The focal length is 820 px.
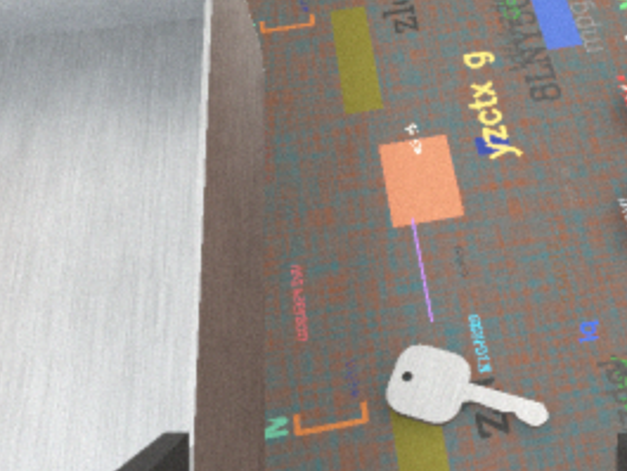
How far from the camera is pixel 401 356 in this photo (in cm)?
29.4

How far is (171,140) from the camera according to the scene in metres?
0.370

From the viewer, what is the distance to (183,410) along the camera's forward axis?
300 millimetres

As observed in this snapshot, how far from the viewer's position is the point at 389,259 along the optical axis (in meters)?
0.322

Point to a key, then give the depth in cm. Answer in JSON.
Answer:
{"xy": [448, 391], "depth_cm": 28.4}

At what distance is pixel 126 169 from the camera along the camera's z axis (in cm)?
36.5

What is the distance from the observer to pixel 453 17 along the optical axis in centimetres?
38.8
